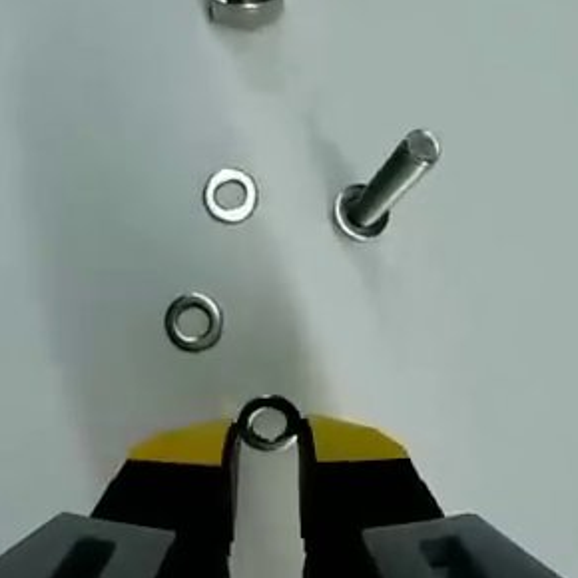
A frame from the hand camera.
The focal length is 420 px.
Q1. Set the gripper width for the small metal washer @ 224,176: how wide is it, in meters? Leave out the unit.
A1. 0.018

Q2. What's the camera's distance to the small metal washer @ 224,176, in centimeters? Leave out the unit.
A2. 14.7

